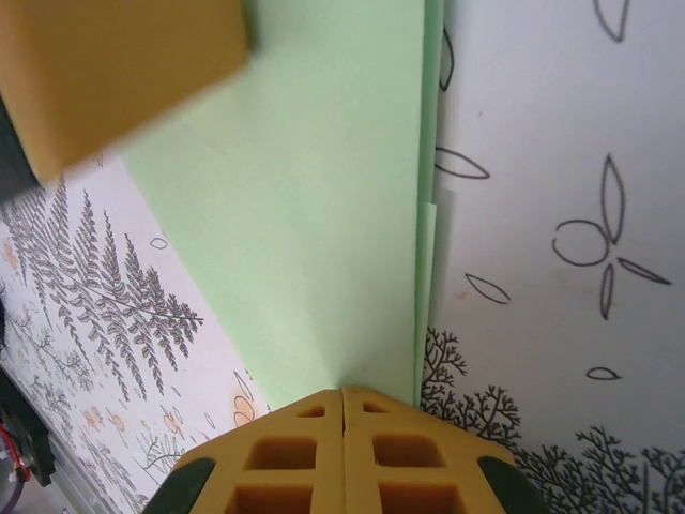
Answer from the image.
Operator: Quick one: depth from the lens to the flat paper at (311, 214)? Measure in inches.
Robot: Approximately 3.2 inches
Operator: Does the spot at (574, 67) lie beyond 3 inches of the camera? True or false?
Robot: False
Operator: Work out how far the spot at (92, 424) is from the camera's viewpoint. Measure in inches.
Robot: Approximately 8.9 inches
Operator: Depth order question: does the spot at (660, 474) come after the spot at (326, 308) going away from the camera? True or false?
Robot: False
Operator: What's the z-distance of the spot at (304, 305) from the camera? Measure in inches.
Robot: Approximately 3.6 inches
